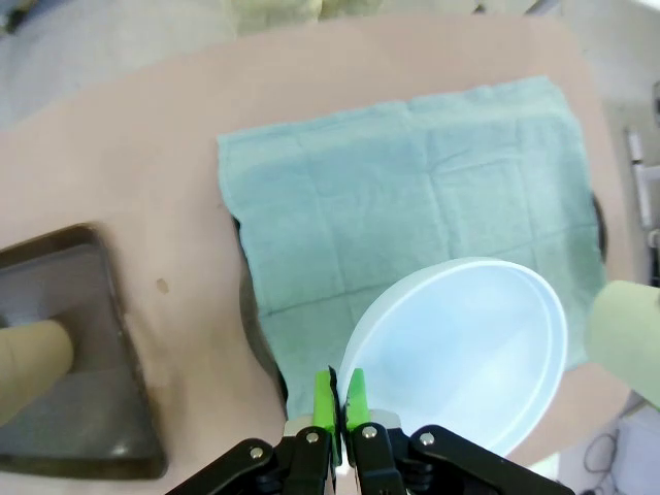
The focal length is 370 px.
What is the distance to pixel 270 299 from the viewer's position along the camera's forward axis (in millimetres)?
348

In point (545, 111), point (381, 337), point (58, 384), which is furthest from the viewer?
point (545, 111)

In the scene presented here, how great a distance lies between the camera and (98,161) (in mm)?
322

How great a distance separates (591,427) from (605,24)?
1975 mm

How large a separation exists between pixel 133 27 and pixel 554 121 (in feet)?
4.40

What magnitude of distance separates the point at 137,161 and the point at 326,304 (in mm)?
234

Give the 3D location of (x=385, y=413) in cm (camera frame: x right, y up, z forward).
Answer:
(2.2, -5.9, 13.0)

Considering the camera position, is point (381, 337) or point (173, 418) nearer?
point (381, 337)

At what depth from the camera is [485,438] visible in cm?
19.5

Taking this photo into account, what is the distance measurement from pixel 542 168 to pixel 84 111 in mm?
528

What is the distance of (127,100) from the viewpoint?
1.063 feet

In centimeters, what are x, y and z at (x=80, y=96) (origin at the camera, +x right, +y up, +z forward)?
(-26.0, 16.9, 31.3)

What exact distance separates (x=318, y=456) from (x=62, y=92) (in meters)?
1.45

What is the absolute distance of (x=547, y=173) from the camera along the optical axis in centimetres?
39.8

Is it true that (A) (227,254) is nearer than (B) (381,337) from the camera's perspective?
No

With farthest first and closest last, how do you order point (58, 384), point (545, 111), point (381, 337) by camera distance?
point (545, 111), point (58, 384), point (381, 337)

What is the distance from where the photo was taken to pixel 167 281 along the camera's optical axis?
341 mm

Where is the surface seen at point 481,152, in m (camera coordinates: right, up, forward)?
(0.175, 0.116, 0.385)

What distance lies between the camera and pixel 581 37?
1.21 m

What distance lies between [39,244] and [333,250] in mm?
304

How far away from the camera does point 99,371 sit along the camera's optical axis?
0.33 meters

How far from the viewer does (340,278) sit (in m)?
0.36

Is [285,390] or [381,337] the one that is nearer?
[381,337]
